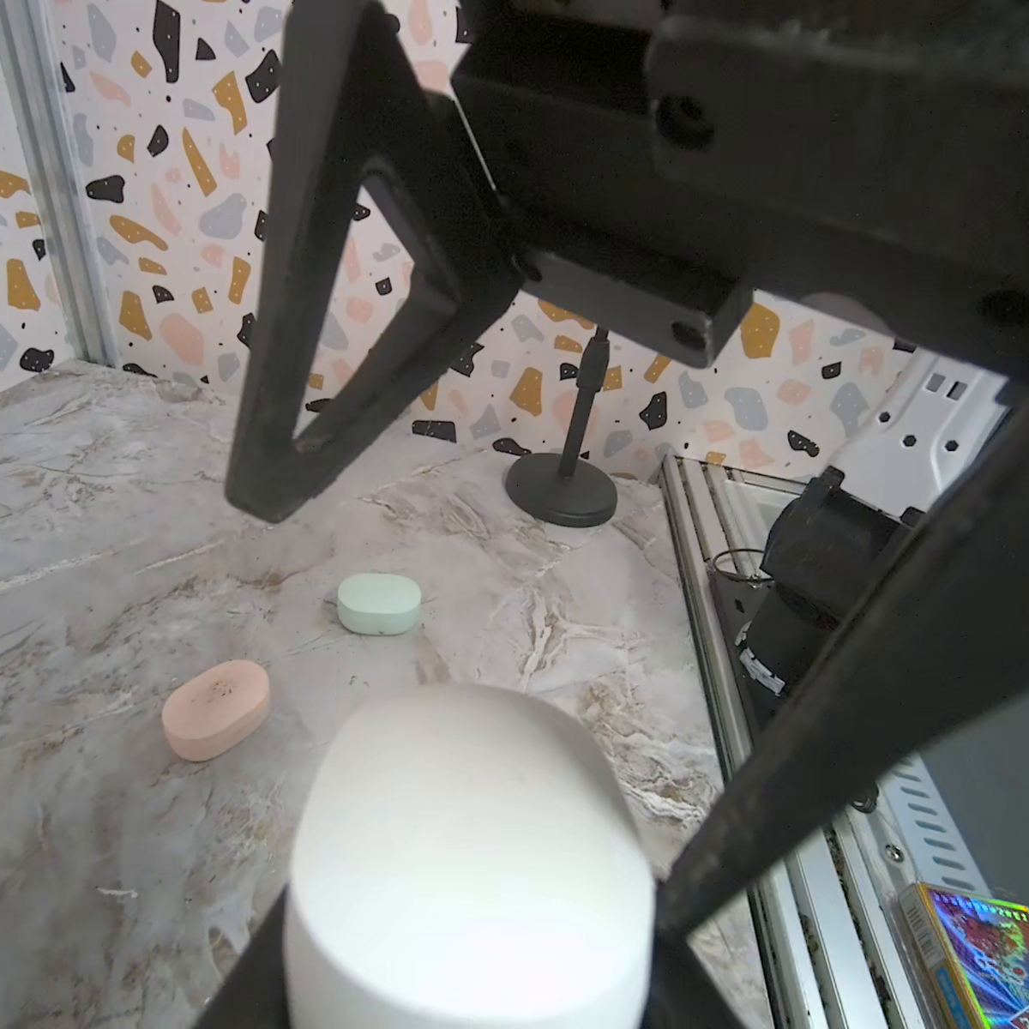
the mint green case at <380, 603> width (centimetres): 4.3
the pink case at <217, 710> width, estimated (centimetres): 4.3
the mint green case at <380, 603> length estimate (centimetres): 6.0
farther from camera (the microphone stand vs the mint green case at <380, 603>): microphone stand
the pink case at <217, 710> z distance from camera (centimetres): 32.0
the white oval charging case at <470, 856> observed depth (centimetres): 6.3
